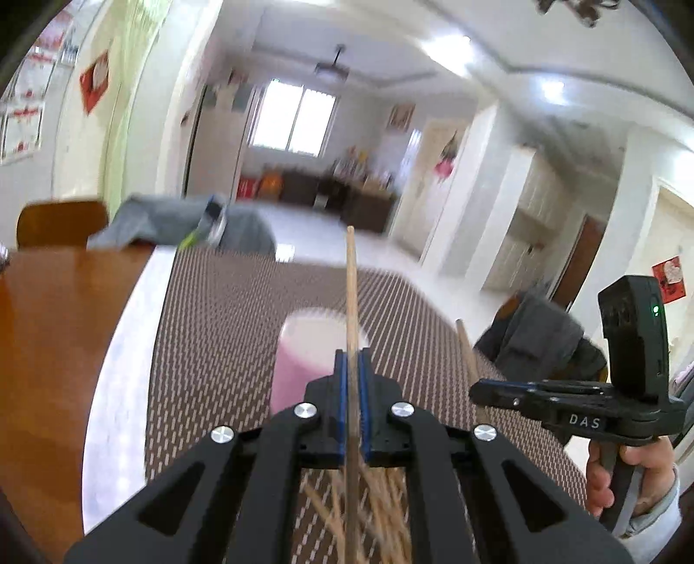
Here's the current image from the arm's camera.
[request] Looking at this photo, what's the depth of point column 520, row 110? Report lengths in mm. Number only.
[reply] 2286
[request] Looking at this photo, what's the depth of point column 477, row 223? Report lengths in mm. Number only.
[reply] 3099
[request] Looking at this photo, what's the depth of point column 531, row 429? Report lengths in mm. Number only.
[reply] 324
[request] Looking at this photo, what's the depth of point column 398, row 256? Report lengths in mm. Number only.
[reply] 3502
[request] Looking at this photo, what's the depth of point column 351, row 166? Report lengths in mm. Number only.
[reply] 4723
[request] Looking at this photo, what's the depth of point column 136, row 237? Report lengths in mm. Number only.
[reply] 487
